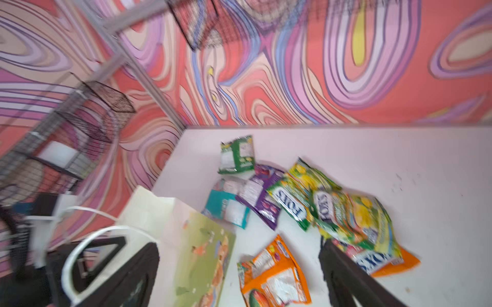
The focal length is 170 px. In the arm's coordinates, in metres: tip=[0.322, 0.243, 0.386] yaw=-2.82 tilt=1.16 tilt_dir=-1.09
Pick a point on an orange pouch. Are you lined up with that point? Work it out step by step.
Orange pouch: at (272, 280)
Going straight down, the gripper lands at: (296, 286)
Gap right in the image ≈ -0.047 m
Gap up in the image ≈ 0.009 m
Image right, in the arm's axes = (cos(yaw), sin(yaw)) = (cos(-2.82), sin(-2.82)) = (-0.949, -0.316)
Image up, in the arm's axes = (-sin(yaw), cos(yaw)) = (0.316, -0.949)
Move = gap right × image right + gap up × image up = -0.047 × (-0.949, -0.316) + 0.009 × (0.316, -0.949) = (0.047, 0.006) m
Goal = tip + move = (0.322, 0.243) + (0.047, 0.006) = (0.369, 0.249) m
Distance to move = √(0.047² + 0.006²) = 0.047 m
Lined up (within 0.02 m)? 0.047 ≥ 0.02, so no
